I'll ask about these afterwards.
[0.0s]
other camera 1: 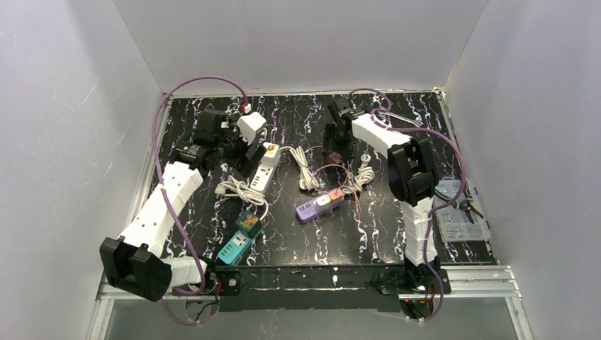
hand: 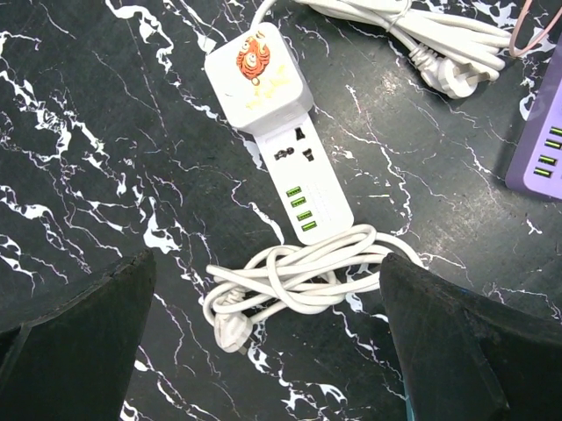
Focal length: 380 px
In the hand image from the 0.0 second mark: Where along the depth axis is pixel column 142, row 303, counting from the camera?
135 mm

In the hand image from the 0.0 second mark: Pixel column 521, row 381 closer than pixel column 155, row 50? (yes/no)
Yes

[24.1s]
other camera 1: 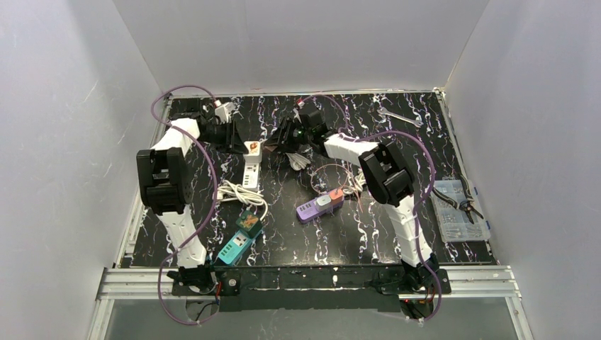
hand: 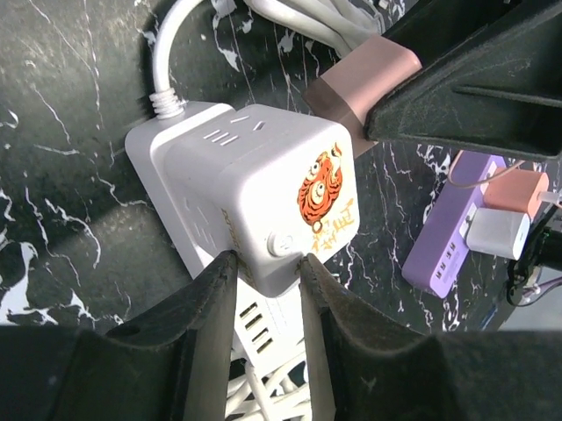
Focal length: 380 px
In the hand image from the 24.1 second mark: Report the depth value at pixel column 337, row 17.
216 mm

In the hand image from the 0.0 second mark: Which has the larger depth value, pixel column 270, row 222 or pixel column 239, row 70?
Pixel column 270, row 222

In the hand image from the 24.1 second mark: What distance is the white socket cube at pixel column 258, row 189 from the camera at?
125 mm

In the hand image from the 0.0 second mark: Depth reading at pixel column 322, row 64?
334 mm

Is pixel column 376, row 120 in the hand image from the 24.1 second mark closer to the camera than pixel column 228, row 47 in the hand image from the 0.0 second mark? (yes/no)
Yes

